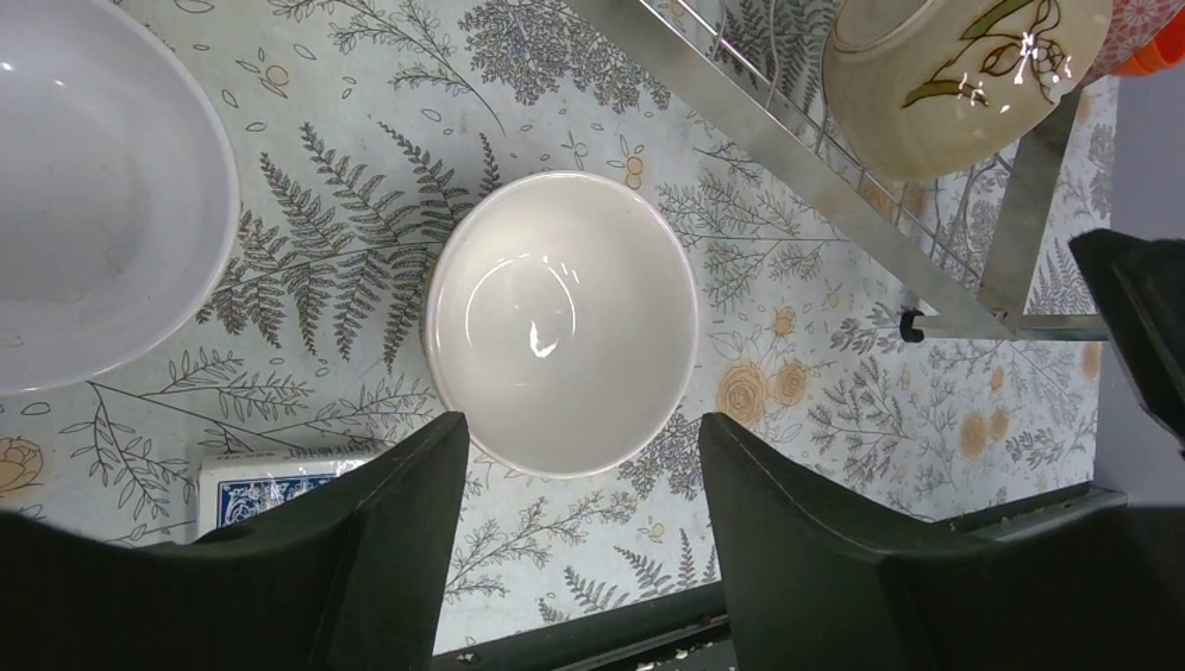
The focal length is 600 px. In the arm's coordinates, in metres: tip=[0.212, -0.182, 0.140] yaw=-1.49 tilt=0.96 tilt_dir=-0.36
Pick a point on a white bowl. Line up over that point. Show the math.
White bowl: pixel (561, 320)
Spot straight below the gripper: (434, 373)
Offset right in the image ≈ 0.061 m
Offset up in the image ≈ 0.023 m
Image right, in the arm's axes = (cos(yaw), sin(yaw)) = (cos(-1.49), sin(-1.49)) = (0.081, -0.997)
Image up, in the arm's axes = (-sin(yaw), cos(yaw)) = (0.997, 0.081)
Move = offset right · image right + offset up · image up = 0.061 · (0.081, -0.997) + 0.023 · (0.997, 0.081) = (0.028, -0.059) m
Target = tip + move = (0.212, -0.182) + (0.028, -0.059) = (0.240, -0.241) m
Length of the move = √(0.028² + (-0.059)²) = 0.065 m
Lined up to begin with (within 0.02 m)? 0.065 ≥ 0.02, so no
